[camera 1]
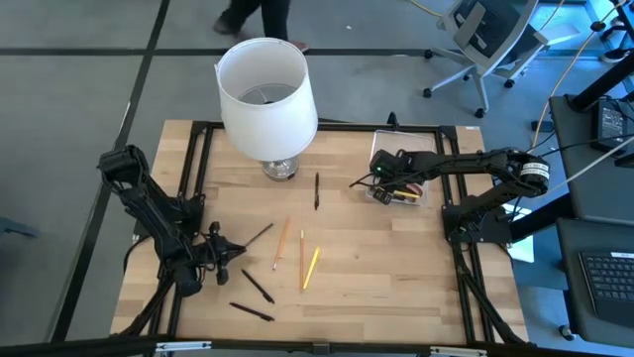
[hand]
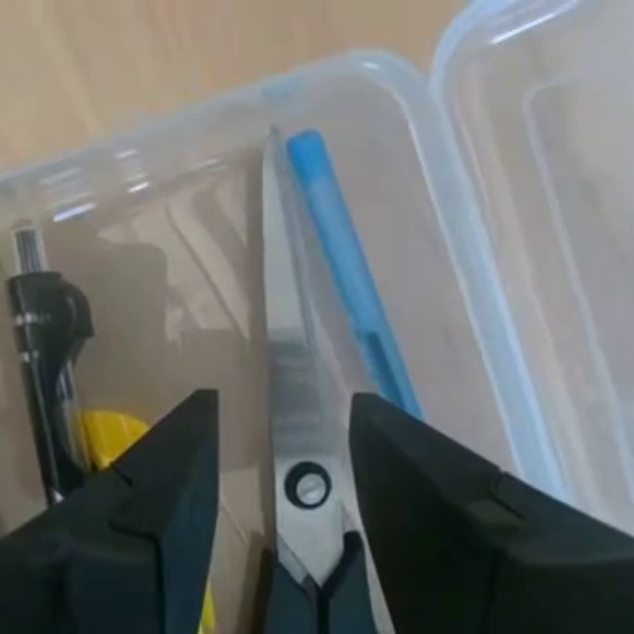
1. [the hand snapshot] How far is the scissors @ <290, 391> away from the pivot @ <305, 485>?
Just about 0.022 m.
